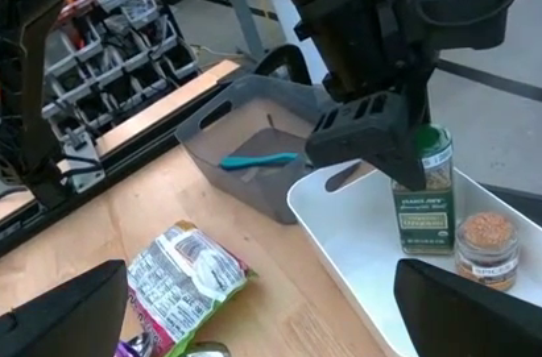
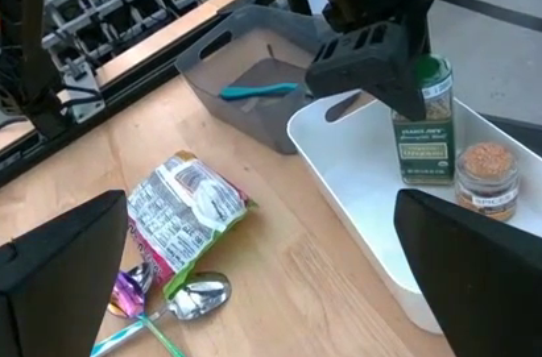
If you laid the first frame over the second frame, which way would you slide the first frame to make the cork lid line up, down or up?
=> up
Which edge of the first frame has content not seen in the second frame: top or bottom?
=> top
